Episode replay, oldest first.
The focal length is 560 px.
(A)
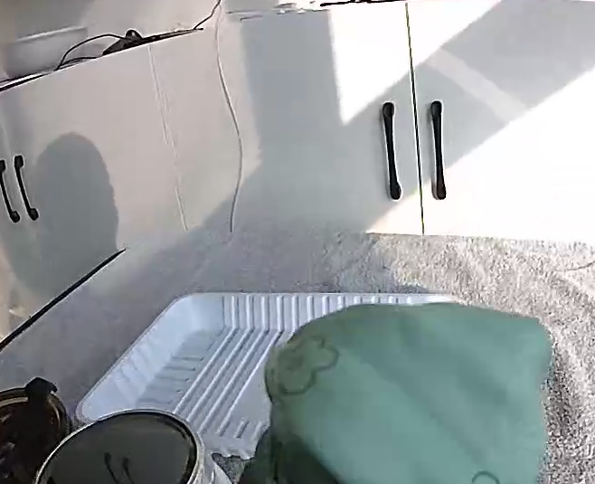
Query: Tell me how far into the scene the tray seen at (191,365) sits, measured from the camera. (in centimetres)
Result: 46.9 cm
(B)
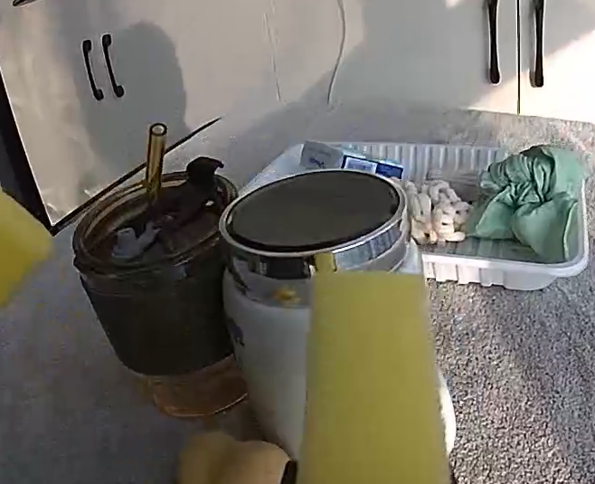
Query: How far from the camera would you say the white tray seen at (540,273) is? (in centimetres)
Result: 30.4 cm
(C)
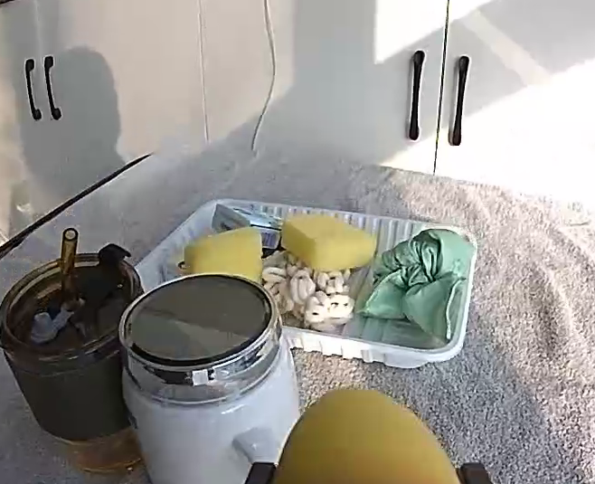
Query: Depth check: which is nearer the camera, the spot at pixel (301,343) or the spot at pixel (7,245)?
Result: the spot at pixel (301,343)
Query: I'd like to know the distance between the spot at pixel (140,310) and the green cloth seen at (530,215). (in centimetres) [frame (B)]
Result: 25.5 cm
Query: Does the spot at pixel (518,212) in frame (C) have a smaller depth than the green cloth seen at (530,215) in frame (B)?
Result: no
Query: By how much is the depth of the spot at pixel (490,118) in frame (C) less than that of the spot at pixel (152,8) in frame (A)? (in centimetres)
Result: 46.8 cm
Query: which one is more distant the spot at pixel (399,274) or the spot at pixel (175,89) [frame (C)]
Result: the spot at pixel (175,89)
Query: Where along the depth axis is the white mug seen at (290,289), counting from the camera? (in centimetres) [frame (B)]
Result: 19.9 cm
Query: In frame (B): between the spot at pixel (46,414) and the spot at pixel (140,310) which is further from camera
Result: the spot at pixel (46,414)
